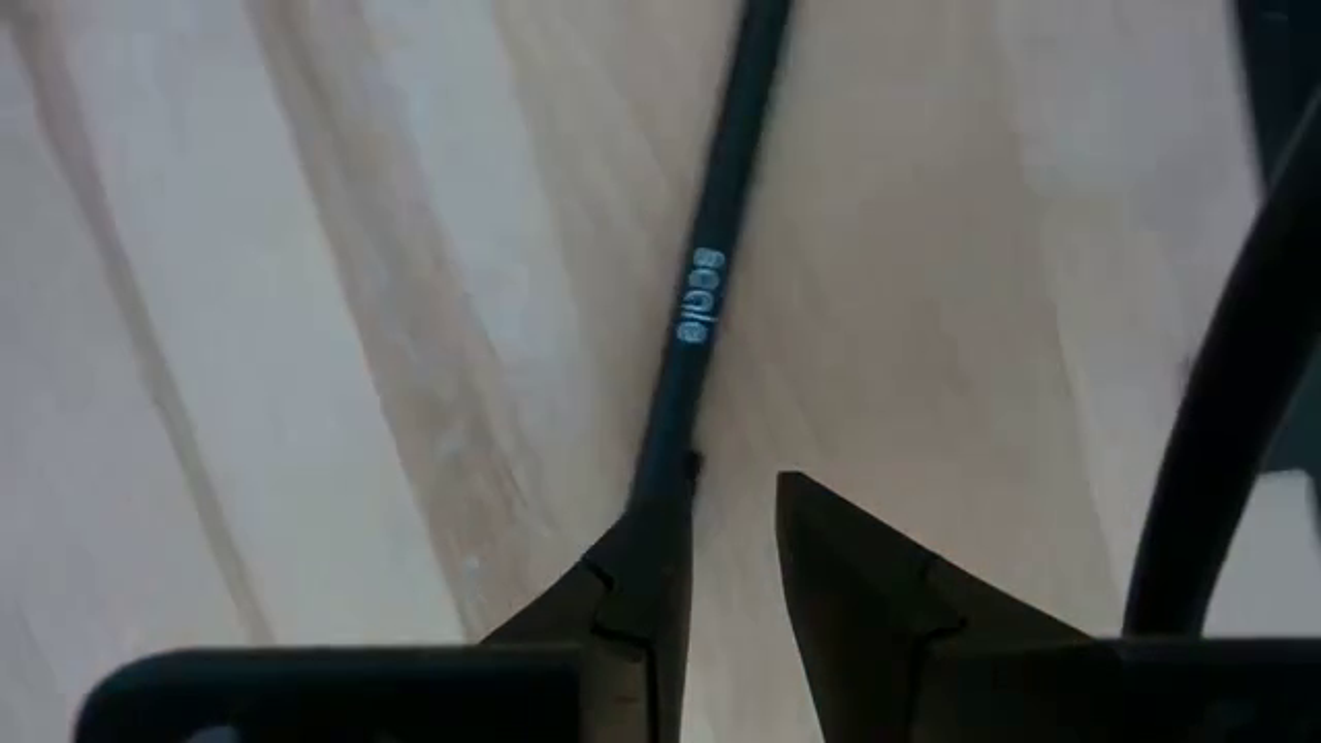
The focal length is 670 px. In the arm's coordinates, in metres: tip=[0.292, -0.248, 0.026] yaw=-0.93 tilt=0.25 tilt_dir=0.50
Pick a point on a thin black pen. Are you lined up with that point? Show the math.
Thin black pen: at (711, 269)
Spot straight below the gripper: (710, 455)
Error right in the picture ≈ -0.001 m
Error up in the picture ≈ 0.038 m
Picture right, in the arm's axes = (cos(yaw), sin(yaw)) = (cos(-0.93), sin(-0.93)) = (0.598, -0.802)
Picture up, in the arm's axes = (-sin(yaw), cos(yaw)) = (0.802, 0.598)
Move = error right × picture right + error up × picture up = -0.001 × (0.598, -0.802) + 0.038 × (0.802, 0.598) = (0.030, 0.024) m
Target = tip + move = (0.292, -0.248) + (0.030, 0.024) = (0.322, -0.224) m
Length of the move = √(0.030² + 0.024²) = 0.038 m
Lined up (within 0.02 m)? 0.038 ≥ 0.02, so no
